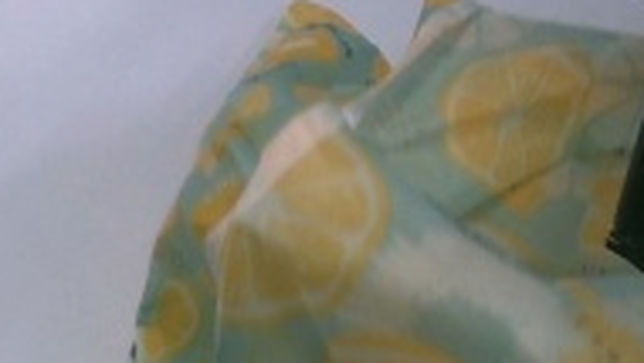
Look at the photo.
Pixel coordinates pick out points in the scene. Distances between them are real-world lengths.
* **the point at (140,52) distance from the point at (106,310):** 15.3 centimeters
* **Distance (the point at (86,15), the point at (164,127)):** 8.9 centimeters
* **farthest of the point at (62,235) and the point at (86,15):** the point at (86,15)
